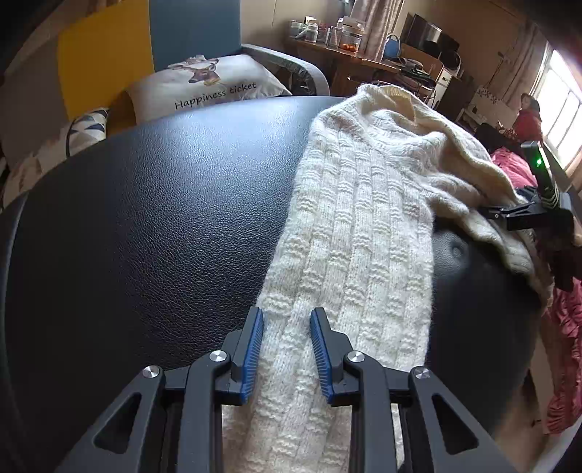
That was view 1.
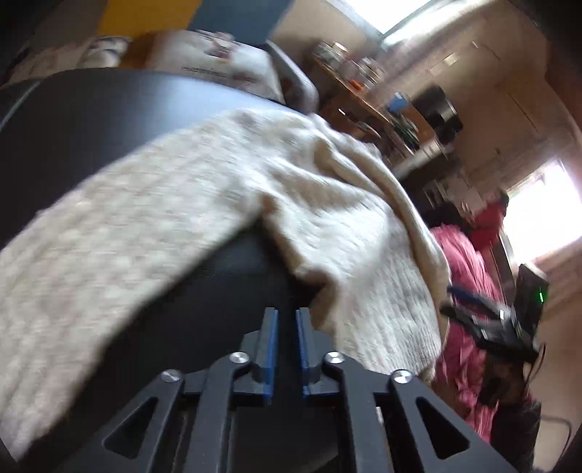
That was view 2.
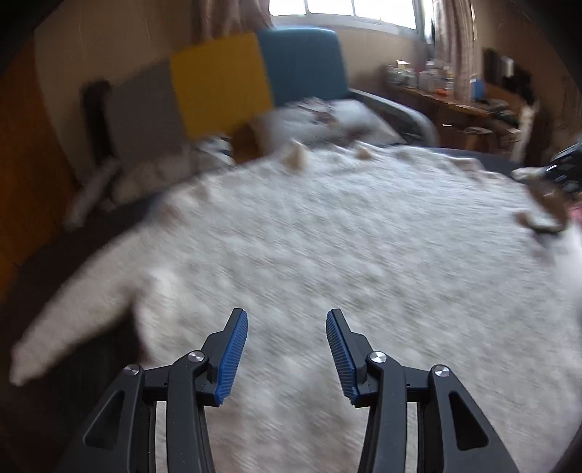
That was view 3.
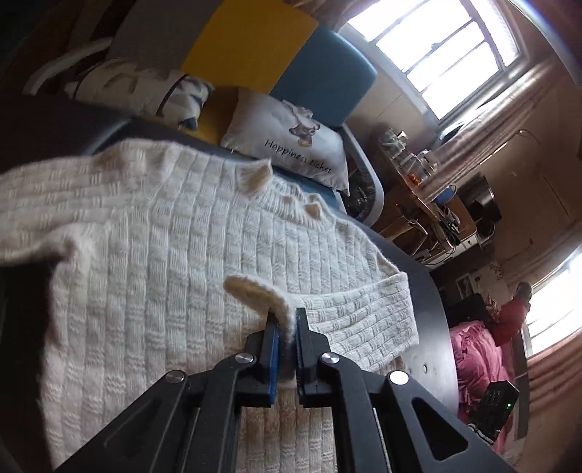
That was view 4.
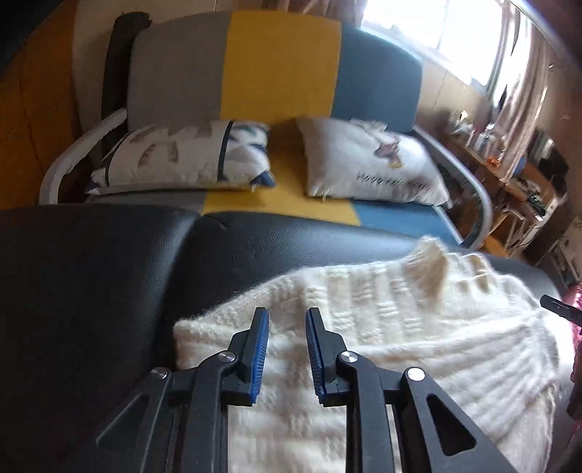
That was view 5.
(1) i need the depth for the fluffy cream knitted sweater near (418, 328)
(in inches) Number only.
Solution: 5.6
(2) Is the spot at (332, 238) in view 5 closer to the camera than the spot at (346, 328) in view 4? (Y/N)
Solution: Y.
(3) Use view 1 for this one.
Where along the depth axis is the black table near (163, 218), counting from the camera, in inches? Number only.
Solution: 5.8
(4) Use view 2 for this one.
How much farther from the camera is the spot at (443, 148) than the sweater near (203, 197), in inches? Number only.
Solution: 63.8
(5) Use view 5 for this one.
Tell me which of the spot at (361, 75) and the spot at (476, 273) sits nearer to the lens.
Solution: spot at (476, 273)
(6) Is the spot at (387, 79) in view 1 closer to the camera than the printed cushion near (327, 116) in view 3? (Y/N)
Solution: N.
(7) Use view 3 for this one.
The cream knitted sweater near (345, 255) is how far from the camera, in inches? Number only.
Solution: 7.1
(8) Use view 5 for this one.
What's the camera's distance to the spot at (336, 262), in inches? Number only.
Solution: 7.5
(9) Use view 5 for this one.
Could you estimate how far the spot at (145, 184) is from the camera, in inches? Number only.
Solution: 17.7
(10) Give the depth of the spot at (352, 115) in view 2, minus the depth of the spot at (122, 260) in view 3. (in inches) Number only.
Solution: 37.1
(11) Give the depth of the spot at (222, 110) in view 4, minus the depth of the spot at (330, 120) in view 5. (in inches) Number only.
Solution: 4.0
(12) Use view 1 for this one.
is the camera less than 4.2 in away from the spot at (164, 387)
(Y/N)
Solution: Y.
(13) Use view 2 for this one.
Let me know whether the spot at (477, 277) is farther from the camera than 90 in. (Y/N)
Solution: N.
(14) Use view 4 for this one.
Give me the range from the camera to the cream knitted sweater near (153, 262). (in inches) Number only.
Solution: 6.4
